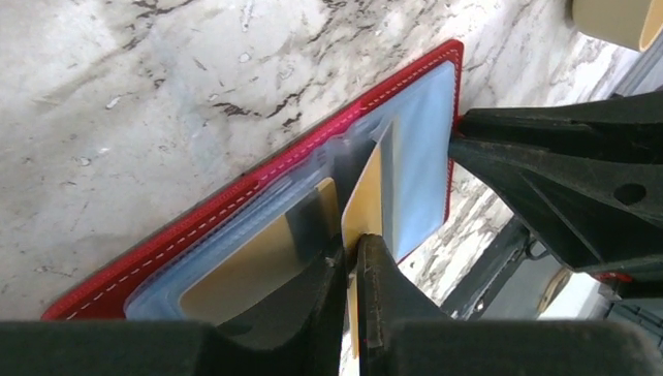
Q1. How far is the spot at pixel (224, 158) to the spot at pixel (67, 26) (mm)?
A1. About 46 mm apart.

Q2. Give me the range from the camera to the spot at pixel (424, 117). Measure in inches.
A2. Looks like 6.8 in.

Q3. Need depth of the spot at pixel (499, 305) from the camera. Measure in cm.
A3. It's 48.8 cm away.

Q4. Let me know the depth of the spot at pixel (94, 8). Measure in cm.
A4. 8.2 cm or so.

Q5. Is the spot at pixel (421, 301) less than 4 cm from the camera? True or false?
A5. false

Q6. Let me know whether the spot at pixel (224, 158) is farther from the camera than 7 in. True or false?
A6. false

